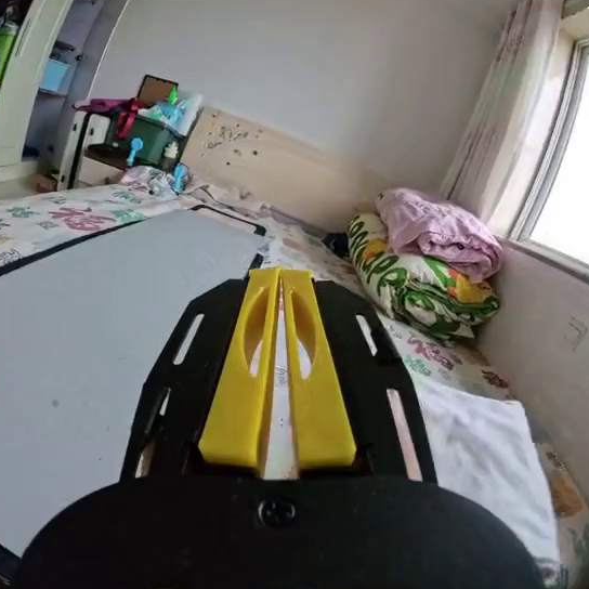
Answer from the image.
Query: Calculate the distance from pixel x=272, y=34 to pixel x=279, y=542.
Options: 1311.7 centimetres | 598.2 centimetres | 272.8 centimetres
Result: 272.8 centimetres
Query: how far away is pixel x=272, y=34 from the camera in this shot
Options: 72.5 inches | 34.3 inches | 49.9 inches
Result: 72.5 inches
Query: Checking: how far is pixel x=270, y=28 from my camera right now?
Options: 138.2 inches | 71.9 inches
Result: 71.9 inches
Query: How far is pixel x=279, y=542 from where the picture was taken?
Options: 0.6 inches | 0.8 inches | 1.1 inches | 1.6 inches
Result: 1.6 inches
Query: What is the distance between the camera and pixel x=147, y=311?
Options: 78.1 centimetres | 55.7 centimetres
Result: 55.7 centimetres
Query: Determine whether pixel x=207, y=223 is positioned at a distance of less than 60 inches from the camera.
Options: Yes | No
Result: Yes
